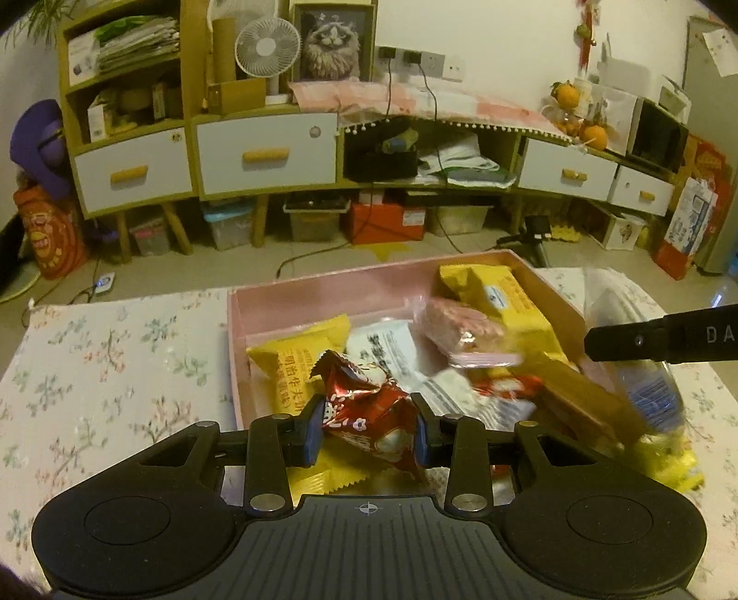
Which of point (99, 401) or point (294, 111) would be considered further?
point (294, 111)

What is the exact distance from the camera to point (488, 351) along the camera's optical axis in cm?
20.1

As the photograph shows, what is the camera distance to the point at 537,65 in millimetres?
938

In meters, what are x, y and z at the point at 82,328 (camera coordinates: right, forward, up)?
(-0.285, 0.253, -0.009)

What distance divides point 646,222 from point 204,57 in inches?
70.39

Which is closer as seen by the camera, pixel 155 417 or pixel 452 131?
pixel 155 417

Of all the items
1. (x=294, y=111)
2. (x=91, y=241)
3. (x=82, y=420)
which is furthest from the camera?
(x=91, y=241)

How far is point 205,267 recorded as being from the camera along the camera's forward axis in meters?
0.903

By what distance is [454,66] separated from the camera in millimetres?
940

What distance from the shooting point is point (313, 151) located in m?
0.808

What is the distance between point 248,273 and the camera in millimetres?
892

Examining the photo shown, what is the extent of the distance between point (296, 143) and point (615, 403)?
862 mm

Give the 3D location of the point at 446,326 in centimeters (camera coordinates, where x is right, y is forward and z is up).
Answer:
(4.9, 21.9, -0.5)

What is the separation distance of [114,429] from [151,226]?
90.1 centimetres

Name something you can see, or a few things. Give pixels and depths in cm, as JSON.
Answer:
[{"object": "red foil snack packet", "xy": [369, 411], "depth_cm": 12.8}, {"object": "pink box", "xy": [323, 296], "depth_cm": 26.8}]

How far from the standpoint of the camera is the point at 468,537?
5.0 cm

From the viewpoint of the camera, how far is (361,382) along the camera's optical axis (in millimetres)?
136

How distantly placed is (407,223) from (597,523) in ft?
3.375
